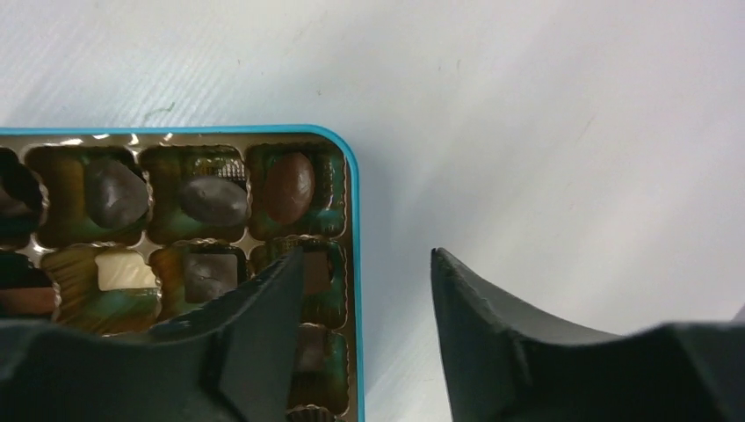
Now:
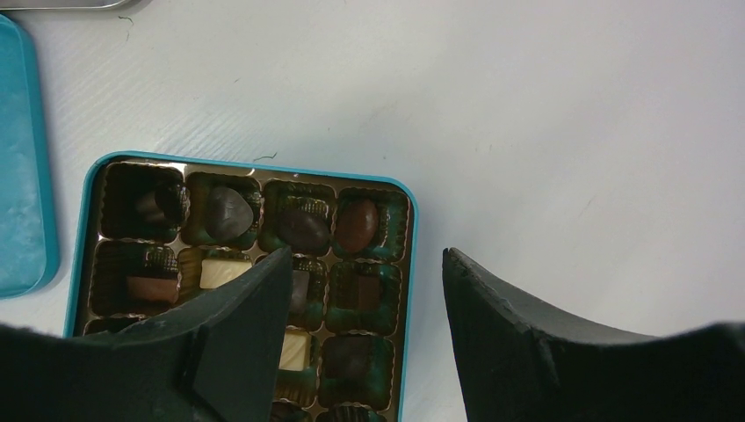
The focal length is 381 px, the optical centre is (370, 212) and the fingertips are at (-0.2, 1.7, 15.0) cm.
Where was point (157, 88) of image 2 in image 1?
out of view
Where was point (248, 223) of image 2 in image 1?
[144, 204]
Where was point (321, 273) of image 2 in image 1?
[245, 260]
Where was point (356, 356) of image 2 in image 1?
[310, 345]
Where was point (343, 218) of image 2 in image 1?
[268, 181]
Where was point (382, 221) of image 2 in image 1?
[324, 176]
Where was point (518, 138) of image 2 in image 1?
[494, 47]
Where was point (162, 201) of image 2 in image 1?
[19, 189]
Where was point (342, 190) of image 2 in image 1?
[250, 148]
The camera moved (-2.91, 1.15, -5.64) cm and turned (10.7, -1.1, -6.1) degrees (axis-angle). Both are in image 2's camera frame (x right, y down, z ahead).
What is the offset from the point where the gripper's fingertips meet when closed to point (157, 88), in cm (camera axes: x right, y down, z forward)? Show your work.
Same point in image 1: out of view, so can't triangulate
Depth by eye: about 26.1 cm
Right of the camera: about -14.7 cm
Down from the camera: about -8.6 cm
From the fingertips = (right, down, depth) - fingertips = (-14.7, -8.6, 26.1) - (-0.2, 1.7, 15.0) = (-14.5, -10.3, 11.1) cm
Between the fingers? no
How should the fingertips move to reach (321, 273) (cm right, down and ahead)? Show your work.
Same point in image 1: (245, 260)
Lens distortion: small
Corrected for the turn = (245, 260) rotated by (-10.7, 1.1, 6.1) degrees = (240, 320)
Parallax in x = 240 - 321 = -81 px
Pixels from centre = 240 - 370 = -130 px
Depth = (focal length * move right - pixels from centre * move ahead) / parallax = (381 * (-2.91) - (-130) * (-5.64)) / (-81) = (-1108.71 - 733.2) / (-81) = -1841.91 / (-81) = 22.7 cm
Right of the camera = (x - centre x) * depth / focal length = (321 - 370) * 22.7 / 381 = -2.9 cm
Down from the camera = (y - centre y) * depth / focal length = (273 - 212) * 22.7 / 381 = 3.6 cm
From the fingertips = (right, down, depth) - fingertips = (-2.9, 3.6, 22.7) - (-0.2, 1.7, 15.0) = (-2.7, 1.9, 7.7) cm
Between the fingers? no
